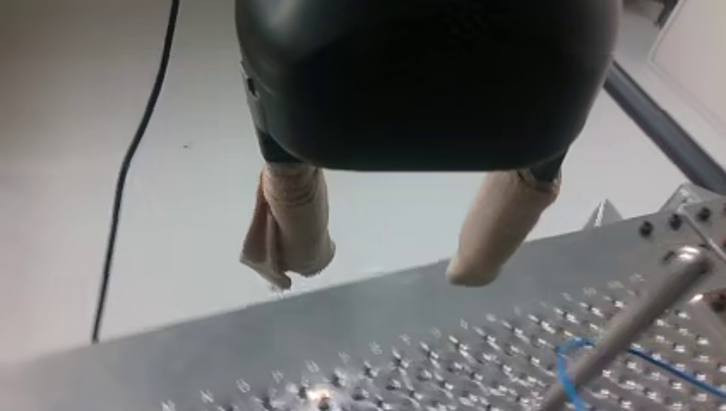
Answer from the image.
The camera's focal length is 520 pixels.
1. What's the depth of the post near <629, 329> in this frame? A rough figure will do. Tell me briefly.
Along the camera's viewing axis, the post near <629, 329> is 0.22 m out.
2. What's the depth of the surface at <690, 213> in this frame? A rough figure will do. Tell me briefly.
Along the camera's viewing axis, the surface at <690, 213> is 0.42 m out.
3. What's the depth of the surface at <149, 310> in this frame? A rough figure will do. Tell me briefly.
Along the camera's viewing axis, the surface at <149, 310> is 1.07 m out.
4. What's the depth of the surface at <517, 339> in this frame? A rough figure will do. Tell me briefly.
Along the camera's viewing axis, the surface at <517, 339> is 0.33 m out.
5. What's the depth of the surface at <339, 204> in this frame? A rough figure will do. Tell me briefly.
Along the camera's viewing axis, the surface at <339, 204> is 1.32 m out.
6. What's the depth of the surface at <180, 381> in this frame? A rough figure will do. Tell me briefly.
Along the camera's viewing axis, the surface at <180, 381> is 0.29 m out.
